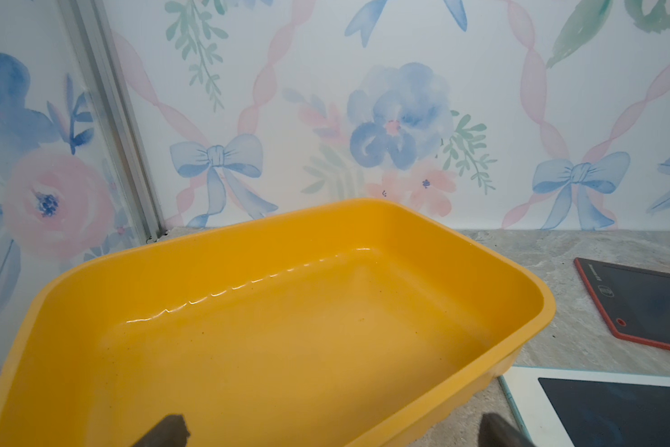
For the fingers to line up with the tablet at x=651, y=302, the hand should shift 34.0 cm to the right.
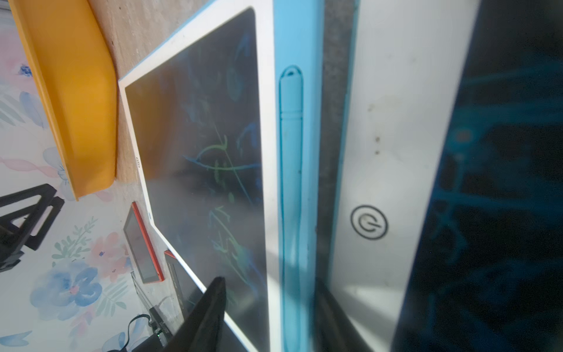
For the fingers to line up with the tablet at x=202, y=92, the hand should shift 3.9 cm to the left.
